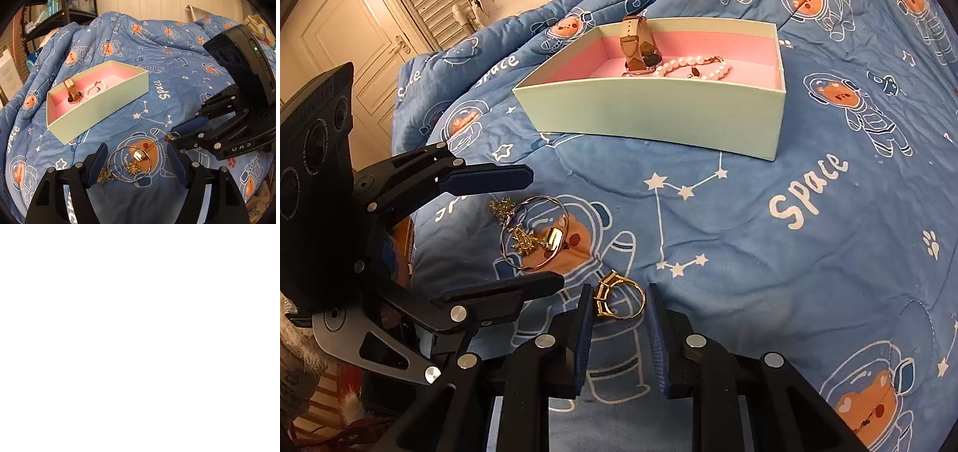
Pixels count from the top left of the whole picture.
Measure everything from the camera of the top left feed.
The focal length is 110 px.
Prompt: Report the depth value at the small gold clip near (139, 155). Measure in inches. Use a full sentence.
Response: The small gold clip near (139, 155) has a depth from the camera of 5.1 in.

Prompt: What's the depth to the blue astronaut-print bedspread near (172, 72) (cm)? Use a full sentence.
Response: Seen from the camera, the blue astronaut-print bedspread near (172, 72) lies at a depth of 29.2 cm.

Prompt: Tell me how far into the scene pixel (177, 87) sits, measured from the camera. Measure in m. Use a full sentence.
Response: In camera coordinates, pixel (177, 87) has a depth of 0.234 m.

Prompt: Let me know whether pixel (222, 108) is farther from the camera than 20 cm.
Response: no

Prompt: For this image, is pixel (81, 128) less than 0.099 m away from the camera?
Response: no

